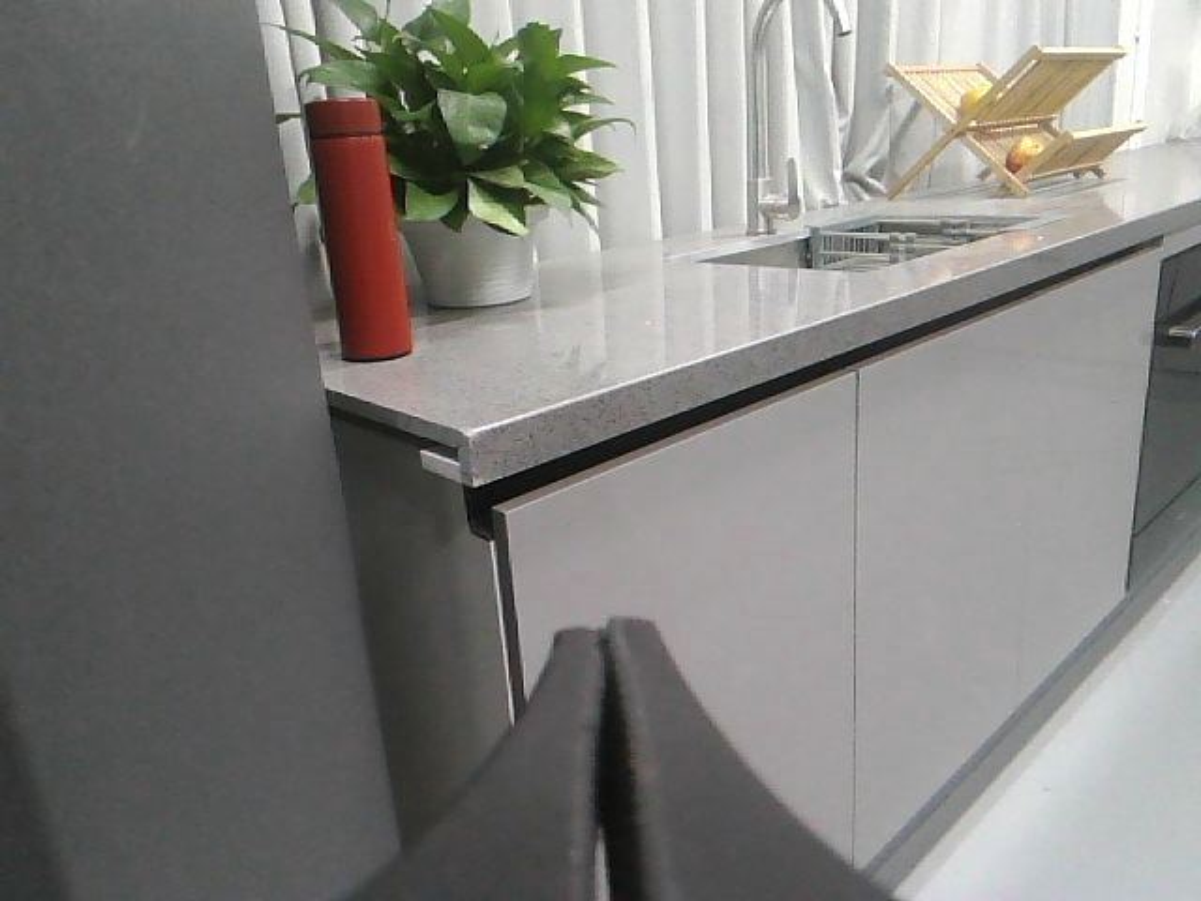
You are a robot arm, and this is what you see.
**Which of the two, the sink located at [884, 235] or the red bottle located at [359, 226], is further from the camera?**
sink

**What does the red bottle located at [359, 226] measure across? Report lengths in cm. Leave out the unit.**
6.8

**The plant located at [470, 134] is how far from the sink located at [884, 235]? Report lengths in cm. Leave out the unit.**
84.5

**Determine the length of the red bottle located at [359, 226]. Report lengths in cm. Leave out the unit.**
23.0

